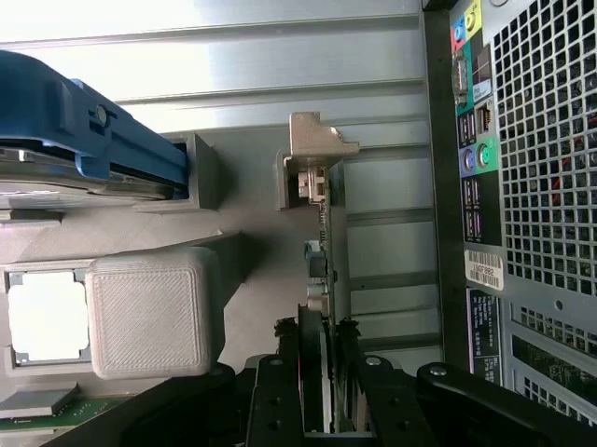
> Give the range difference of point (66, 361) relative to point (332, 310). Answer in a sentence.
Seen from the camera, point (66, 361) lies further off than point (332, 310) by about 5.8 cm.
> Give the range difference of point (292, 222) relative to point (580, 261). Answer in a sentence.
Seen from the camera, point (292, 222) lies further off than point (580, 261) by about 9.4 cm.
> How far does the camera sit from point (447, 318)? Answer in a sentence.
The camera is separated from point (447, 318) by 21.5 cm.
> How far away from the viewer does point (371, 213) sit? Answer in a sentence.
Point (371, 213) lies at roughly 22.8 cm from the camera.
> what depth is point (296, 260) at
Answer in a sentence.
Point (296, 260) is at a depth of 22.3 cm.
